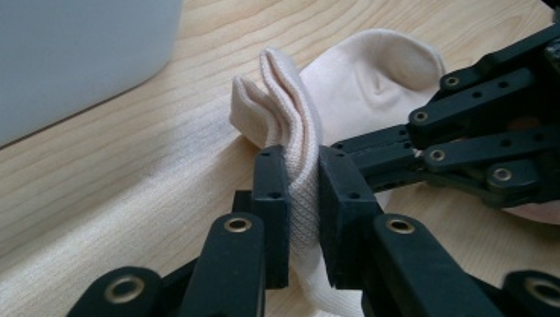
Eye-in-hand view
How far away does pixel (195, 179) sit from the point where this was shot in m? Digits only.
Answer:
0.144
How long would a straight line from pixel (345, 310) to pixel (276, 32) be in m? Digits only.
Answer:
0.170
the camera and pixel (445, 176) less than 0.3 metres apart? (Y/N)
Answer:
Y
For this image, determine the depth of pixel (96, 14). In m, please. Digits only.
Answer:
0.102
How much distance separates the camera from pixel (276, 32) in m? Digits only.
Answer:
0.211
Distance from camera to pixel (544, 49): does it exceed 0.077 metres? (Y/N)
Answer:
Y
